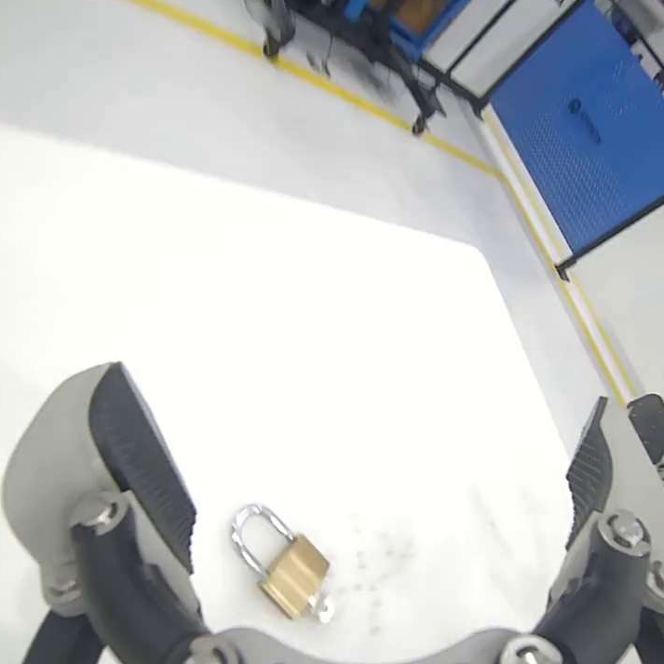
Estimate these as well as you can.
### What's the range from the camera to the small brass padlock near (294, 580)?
29.8 centimeters

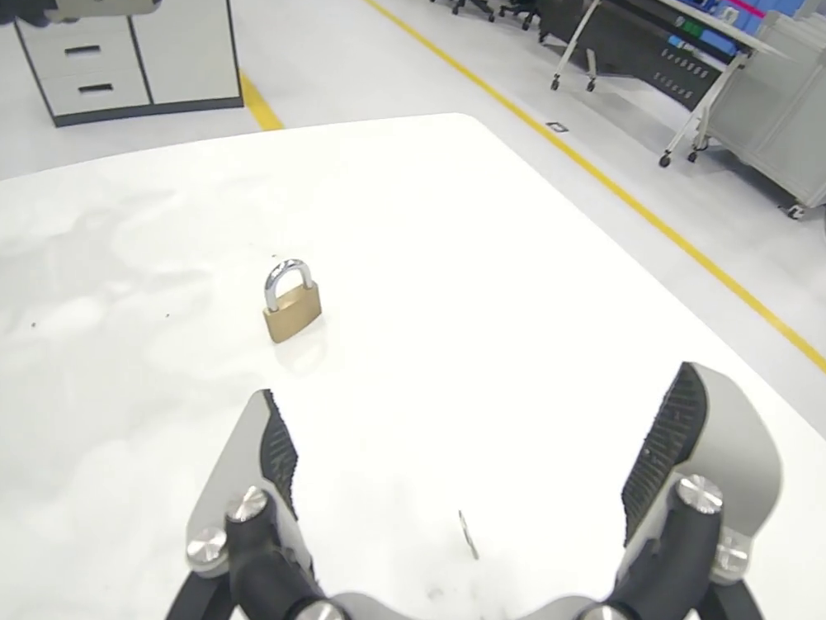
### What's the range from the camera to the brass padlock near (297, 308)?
29.3 centimeters

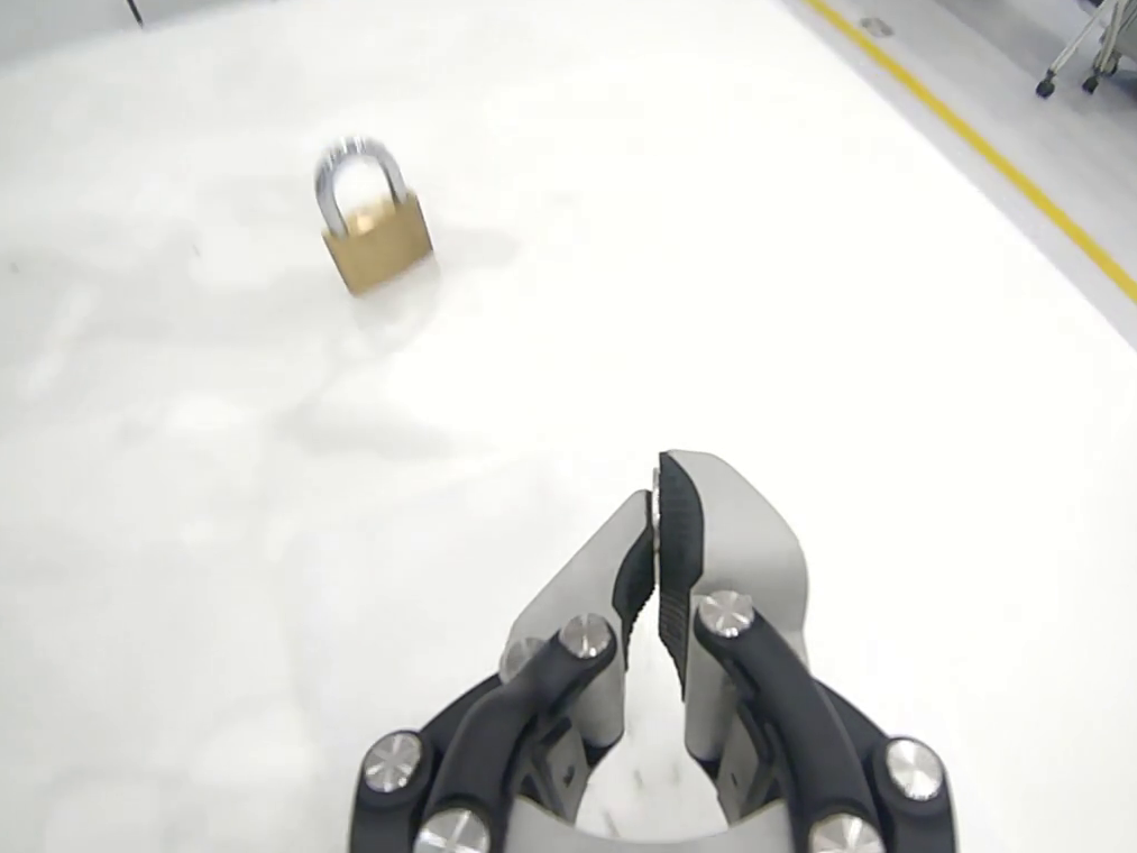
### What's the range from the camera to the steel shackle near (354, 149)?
20.7 centimeters

